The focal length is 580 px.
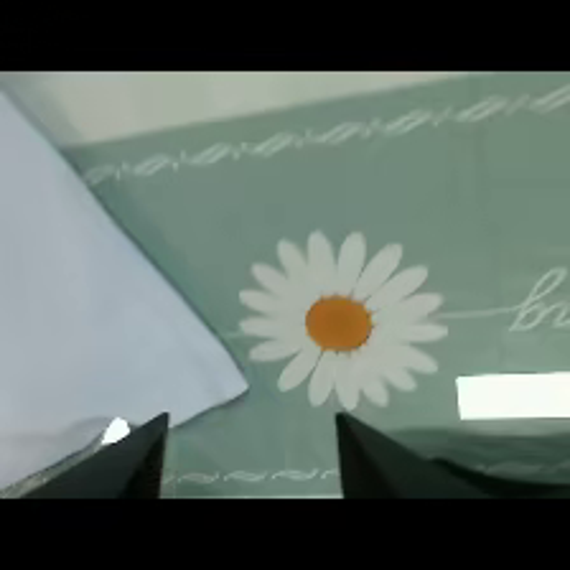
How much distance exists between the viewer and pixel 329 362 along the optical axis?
1.189ft

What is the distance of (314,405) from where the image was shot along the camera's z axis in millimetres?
379

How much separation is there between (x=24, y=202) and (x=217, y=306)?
0.13 m

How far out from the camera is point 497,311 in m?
0.33

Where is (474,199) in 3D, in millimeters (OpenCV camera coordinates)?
(121, -63, 310)

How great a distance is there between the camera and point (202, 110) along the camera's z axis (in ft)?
1.04

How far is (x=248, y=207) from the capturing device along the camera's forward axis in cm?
33.4

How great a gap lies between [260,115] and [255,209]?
0.167ft

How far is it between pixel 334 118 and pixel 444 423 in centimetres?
19.7

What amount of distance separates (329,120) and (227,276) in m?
0.11

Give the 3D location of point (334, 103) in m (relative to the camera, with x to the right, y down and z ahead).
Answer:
(0.046, -0.112, 0.304)

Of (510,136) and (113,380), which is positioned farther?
(113,380)

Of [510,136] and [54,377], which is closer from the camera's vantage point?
[510,136]

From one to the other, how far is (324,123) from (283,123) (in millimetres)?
22

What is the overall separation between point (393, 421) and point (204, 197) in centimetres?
18.3

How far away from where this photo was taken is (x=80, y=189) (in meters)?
0.35

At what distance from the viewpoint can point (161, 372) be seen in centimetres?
39.0

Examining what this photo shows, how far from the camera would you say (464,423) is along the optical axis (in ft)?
1.19

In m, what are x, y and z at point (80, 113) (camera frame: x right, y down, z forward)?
(-0.094, -0.115, 0.329)

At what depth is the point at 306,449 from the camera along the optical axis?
0.39m
